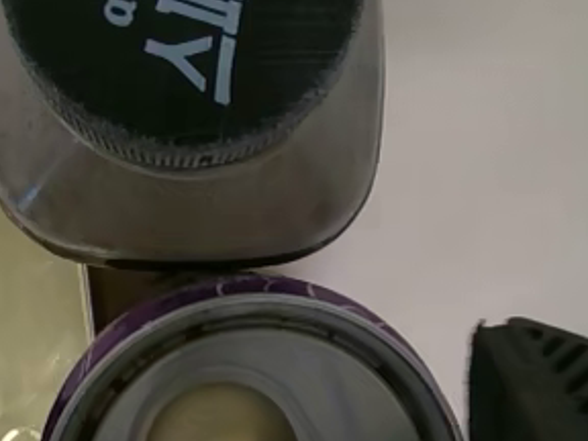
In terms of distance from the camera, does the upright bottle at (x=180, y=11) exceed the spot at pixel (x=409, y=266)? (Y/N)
N
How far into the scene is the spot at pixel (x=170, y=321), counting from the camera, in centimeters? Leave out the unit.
10.0
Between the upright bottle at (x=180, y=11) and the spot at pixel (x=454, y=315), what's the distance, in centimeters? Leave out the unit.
19.1
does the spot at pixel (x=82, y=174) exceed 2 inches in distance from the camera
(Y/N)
Y
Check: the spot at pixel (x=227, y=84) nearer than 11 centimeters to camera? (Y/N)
Y
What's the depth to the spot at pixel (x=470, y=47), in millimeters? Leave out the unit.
259
